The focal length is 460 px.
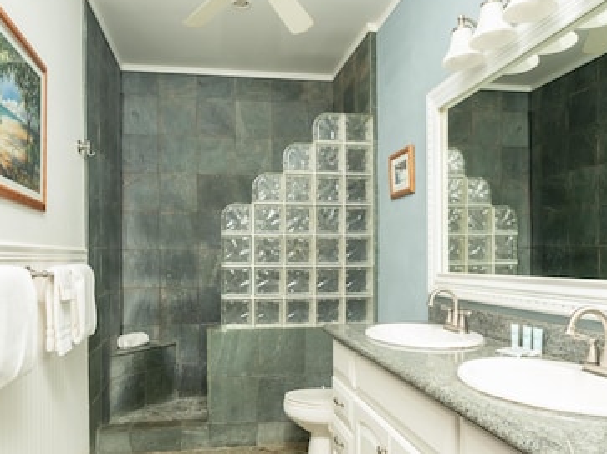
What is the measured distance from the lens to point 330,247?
105 inches

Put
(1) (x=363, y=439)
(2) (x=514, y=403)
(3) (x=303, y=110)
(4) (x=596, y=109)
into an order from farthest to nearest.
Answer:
(3) (x=303, y=110) → (1) (x=363, y=439) → (4) (x=596, y=109) → (2) (x=514, y=403)

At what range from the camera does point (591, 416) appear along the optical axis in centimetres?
79

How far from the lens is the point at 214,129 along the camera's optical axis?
11.5ft

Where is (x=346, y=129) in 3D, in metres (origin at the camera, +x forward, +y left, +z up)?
(2.76, -0.26, 0.57)

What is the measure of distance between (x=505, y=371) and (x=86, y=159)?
7.42 ft

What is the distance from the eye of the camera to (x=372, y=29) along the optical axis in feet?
9.34

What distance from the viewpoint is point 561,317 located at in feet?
4.37

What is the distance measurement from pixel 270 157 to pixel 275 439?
2.04m

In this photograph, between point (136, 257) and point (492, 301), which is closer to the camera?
point (492, 301)

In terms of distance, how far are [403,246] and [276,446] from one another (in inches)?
53.6

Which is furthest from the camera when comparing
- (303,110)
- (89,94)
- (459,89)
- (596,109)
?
(303,110)

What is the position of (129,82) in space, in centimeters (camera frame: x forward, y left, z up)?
(346, 127, 104)

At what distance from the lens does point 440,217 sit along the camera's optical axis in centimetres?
207

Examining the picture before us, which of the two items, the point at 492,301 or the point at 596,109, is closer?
the point at 596,109

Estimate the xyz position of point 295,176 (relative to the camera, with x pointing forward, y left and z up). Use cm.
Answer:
(265, 5, 28)

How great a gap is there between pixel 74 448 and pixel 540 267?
83.5 inches

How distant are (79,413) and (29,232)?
3.23 ft

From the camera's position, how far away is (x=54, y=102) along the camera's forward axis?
6.62ft

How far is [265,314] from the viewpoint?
2.57 meters

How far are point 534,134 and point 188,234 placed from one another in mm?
2538

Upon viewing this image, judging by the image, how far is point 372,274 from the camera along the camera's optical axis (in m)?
2.69

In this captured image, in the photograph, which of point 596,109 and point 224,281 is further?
point 224,281
